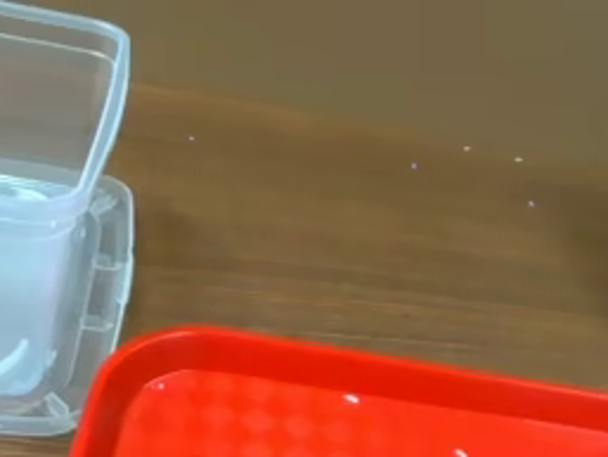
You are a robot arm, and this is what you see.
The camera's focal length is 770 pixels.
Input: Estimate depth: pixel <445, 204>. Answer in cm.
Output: 54.3 centimeters
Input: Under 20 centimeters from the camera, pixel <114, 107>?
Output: no
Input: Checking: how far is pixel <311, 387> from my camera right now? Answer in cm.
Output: 35.4 centimeters
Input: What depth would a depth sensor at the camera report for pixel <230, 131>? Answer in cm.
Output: 56.2 centimeters
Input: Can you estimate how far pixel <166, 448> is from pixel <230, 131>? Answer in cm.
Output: 30.0 centimeters
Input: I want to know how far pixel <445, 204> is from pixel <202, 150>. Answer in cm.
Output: 17.5 centimeters
